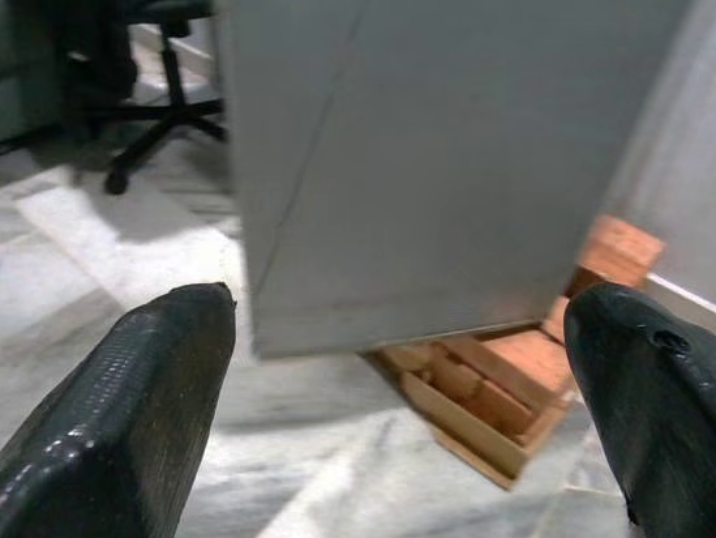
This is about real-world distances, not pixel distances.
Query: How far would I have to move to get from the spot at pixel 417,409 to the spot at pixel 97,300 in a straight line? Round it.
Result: 68cm
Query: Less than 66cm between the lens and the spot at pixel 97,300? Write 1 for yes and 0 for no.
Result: 0
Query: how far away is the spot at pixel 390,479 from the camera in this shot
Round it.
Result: 82cm
